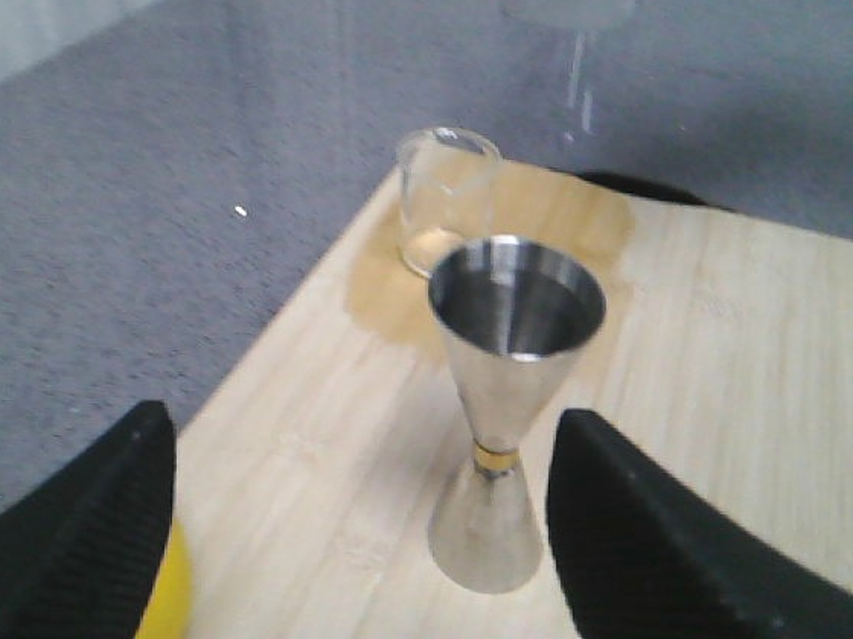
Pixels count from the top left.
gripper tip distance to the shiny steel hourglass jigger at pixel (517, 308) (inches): 5
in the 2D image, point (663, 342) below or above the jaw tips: above
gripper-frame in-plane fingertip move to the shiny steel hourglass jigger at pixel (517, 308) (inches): 2 right, 1 down
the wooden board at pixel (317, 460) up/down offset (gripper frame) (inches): 4 down
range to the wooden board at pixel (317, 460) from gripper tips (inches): 8
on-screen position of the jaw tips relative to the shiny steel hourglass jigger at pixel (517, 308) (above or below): below
